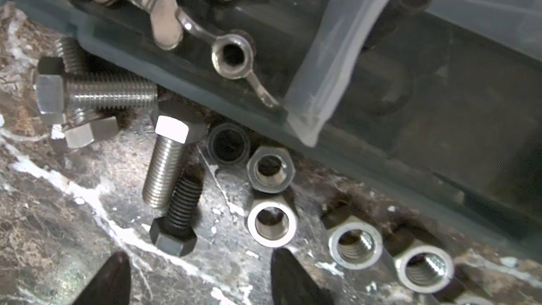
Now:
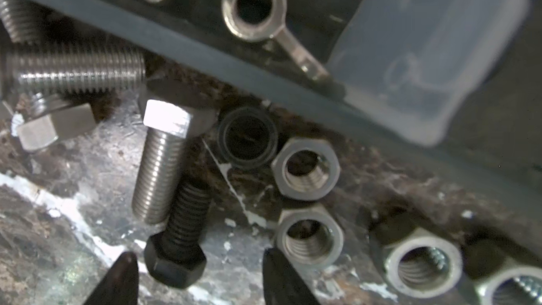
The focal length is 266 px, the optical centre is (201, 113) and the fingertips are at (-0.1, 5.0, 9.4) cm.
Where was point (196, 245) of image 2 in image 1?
[190, 227]
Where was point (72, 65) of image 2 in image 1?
[108, 90]
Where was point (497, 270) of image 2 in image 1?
[408, 248]
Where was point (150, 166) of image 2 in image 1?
[157, 163]
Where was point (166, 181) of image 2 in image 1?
[169, 175]
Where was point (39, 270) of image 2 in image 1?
[62, 248]
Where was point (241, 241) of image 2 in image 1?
[224, 227]
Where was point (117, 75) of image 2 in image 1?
[138, 97]
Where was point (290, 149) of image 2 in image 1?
[259, 154]
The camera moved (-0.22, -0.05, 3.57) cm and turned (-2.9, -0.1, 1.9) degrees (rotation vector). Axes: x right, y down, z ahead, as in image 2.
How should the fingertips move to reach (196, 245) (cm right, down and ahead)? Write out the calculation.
In image 1: (190, 227)
Lens distortion: small
Without the rotation = (190, 227) rotated by (2.9, 0.1, -1.9) degrees = (194, 212)
Shift in y = 212 - 245 = -33 px
Pixels from centre = 212 - 113 = 99 px
Depth = (focal length * move down - pixels from centre * move ahead) / shift = (266 * (-0.05) - 99 * 3.57) / (-33) = (-13.3 - 353.43) / (-33) = -366.73 / (-33) = 11.1 cm
Right of the camera ~ -0.2 cm
Down from the camera ~ 5.2 cm
From the fingertips = (right, down, depth) - fingertips = (-0.2, 5.2, 11.1) - (-0.1, 5.0, 9.4) = (-0.1, 0.2, 1.7) cm
Is that point where the fingertips would close? maybe
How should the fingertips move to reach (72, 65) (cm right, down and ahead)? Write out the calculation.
In image 1: (108, 90)
Lens distortion: small
Without the rotation = (108, 90) rotated by (2.9, 0.1, -1.9) degrees = (107, 79)
Shift in x = 107 - 72 = 35 px
Pixels from centre = 107 - 201 = -94 px
Depth = (focal length * move right - pixels from centre * move ahead) / shift = (266 * (-0.22) - (-94) * 3.57) / 35 = (-58.52 - (-335.58)) / 35 = 277.06 / 35 = 7.9 cm
Right of the camera = (x - centre x) * depth / focal length = (72 - 201) * 7.9 / 266 = -3.8 cm
Down from the camera = (y - centre y) * depth / focal length = (65 - 113) * 7.9 / 266 = -1.4 cm
From the fingertips = (right, down, depth) - fingertips = (-3.8, -1.4, 7.9) - (-0.1, 5.0, 9.4) = (-3.7, -6.4, -1.5) cm
Is that point where the fingertips would close? no
